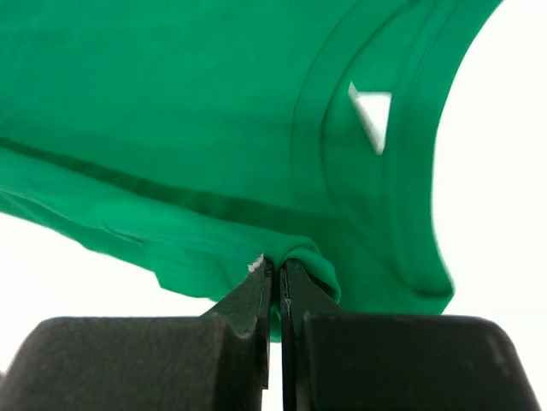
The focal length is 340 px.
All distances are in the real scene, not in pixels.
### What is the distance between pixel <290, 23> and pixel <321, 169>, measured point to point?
9 cm

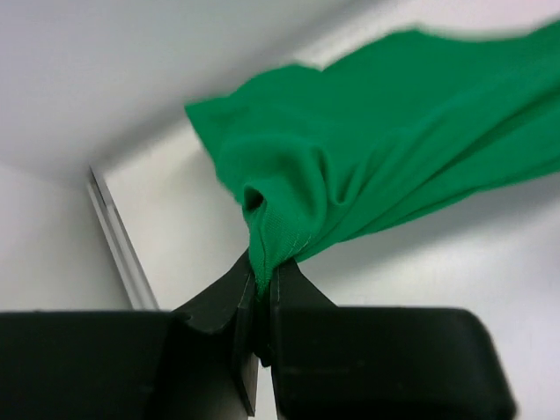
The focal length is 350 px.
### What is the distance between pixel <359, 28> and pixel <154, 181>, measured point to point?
42 cm

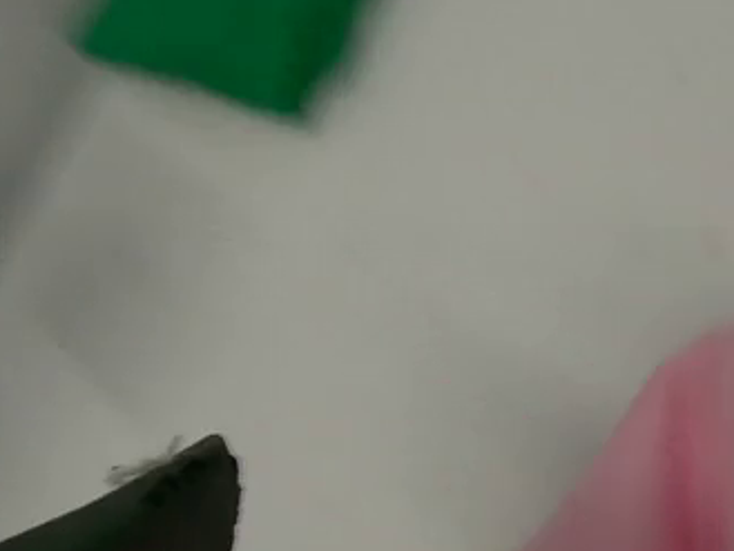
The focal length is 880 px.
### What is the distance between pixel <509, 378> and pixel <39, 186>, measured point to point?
37 cm

